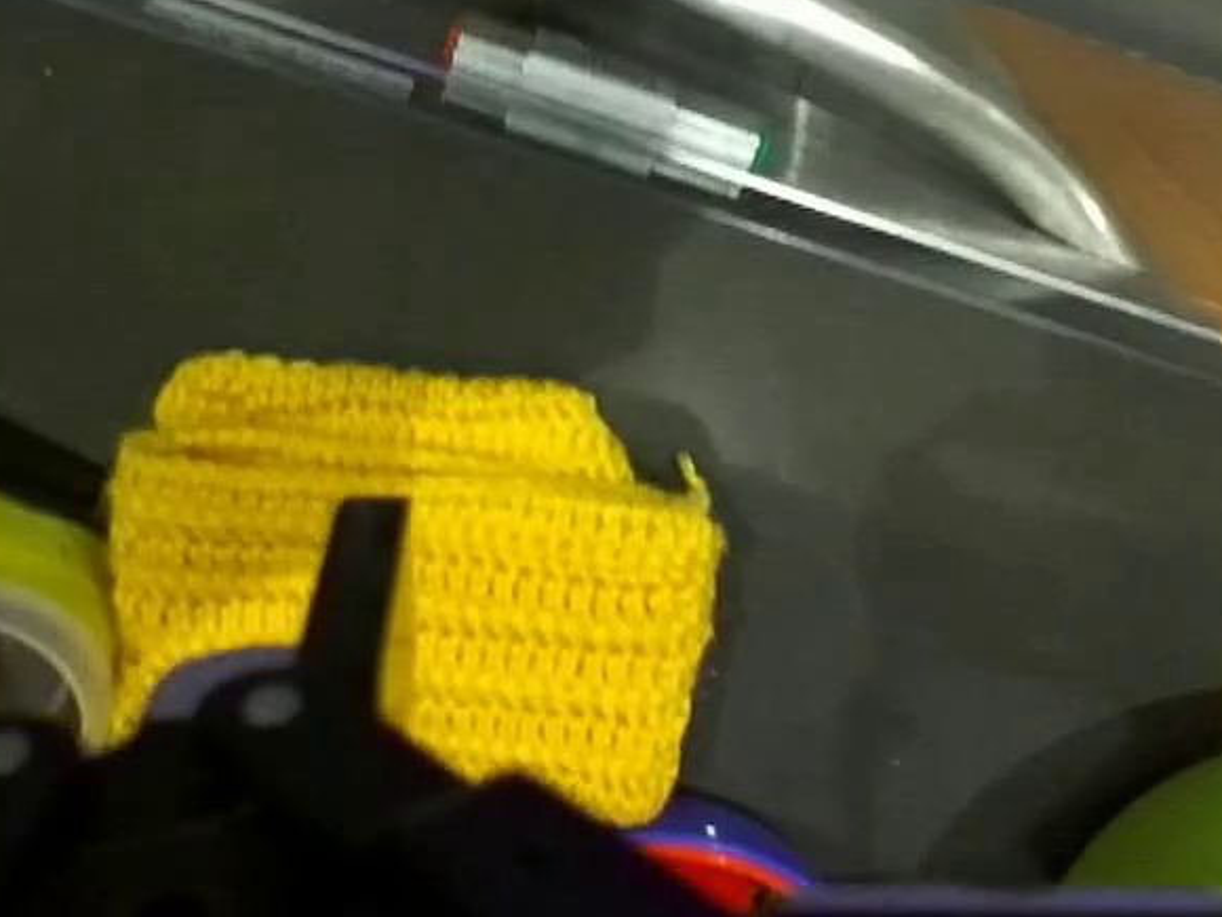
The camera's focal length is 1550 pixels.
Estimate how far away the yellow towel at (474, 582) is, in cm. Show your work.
True size ≈ 17.2 cm
Edge pixels: (111, 516), (714, 626)
Size in pixels = √((714 - 111)² + (626 - 516)²) = 613 px
Depth = focal length × true size / size in pixels = 1550 × 17.2 / 613 = 43.5 cm
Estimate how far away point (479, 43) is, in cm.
45.7
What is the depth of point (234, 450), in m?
0.429
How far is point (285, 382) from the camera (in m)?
0.438
